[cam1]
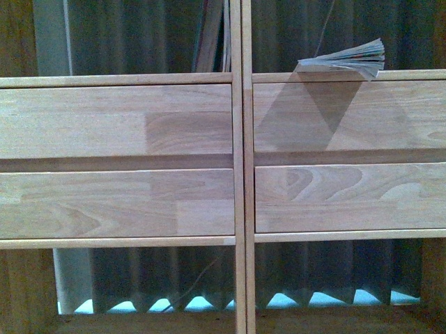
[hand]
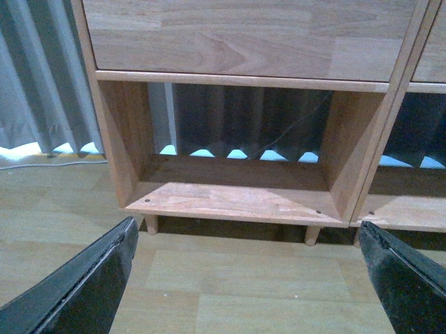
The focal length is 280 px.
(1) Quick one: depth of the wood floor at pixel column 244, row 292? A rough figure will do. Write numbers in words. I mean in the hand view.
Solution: sixty-six centimetres
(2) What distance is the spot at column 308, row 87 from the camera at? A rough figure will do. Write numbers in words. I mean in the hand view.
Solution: fifty centimetres
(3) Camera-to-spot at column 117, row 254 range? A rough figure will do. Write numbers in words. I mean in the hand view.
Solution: eight centimetres
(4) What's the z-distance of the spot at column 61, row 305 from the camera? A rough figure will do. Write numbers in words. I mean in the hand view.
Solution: six centimetres
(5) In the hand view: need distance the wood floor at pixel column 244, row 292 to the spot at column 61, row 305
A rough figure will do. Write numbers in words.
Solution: sixty-six centimetres
